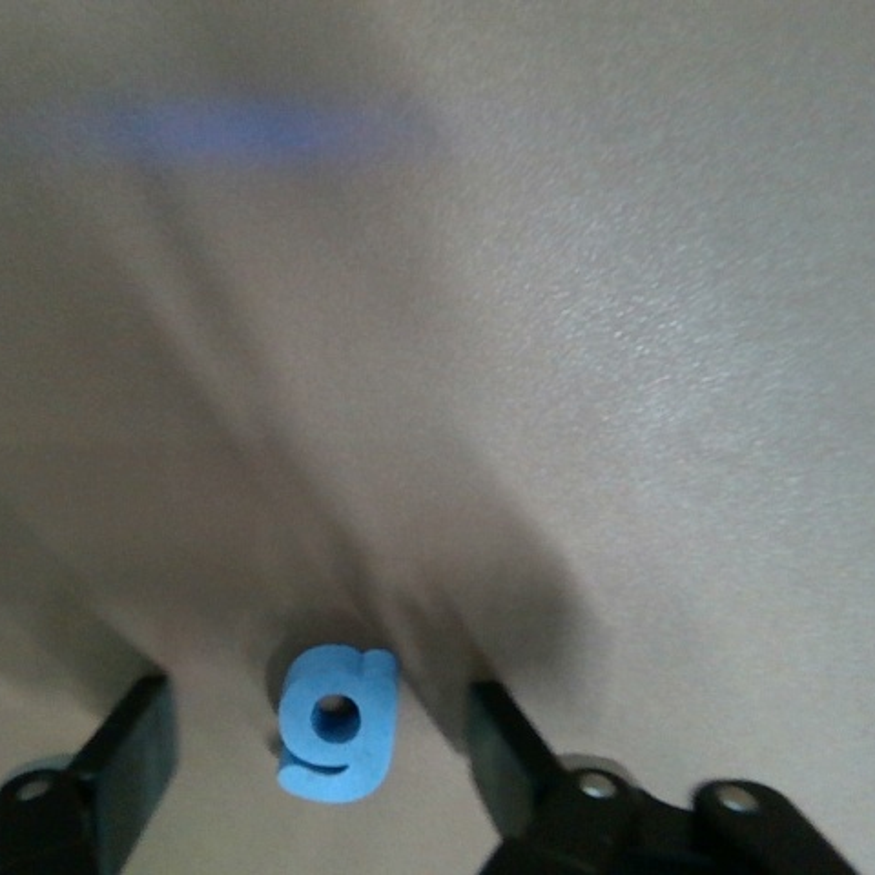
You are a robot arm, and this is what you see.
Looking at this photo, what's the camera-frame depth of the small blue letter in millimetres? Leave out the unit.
139
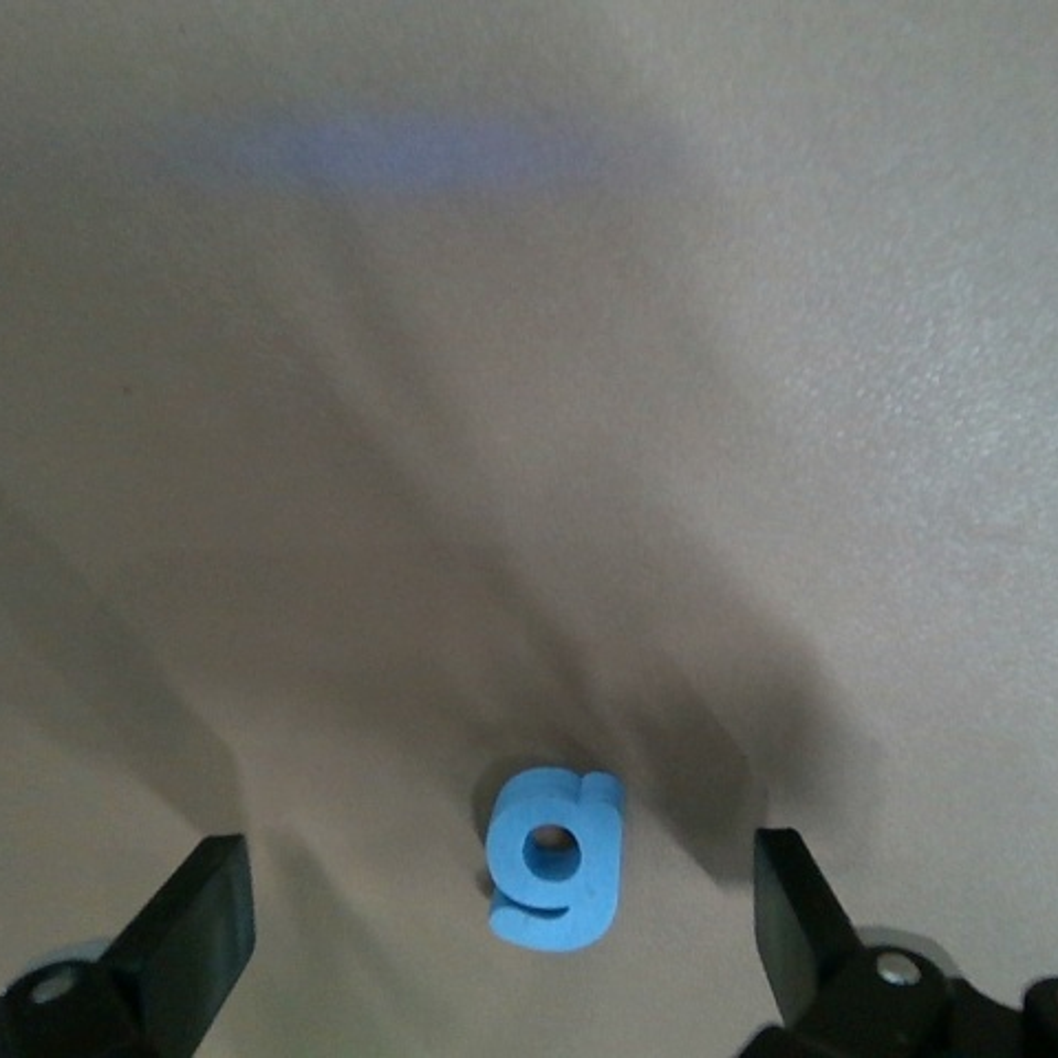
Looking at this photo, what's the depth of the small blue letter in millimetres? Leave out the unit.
146
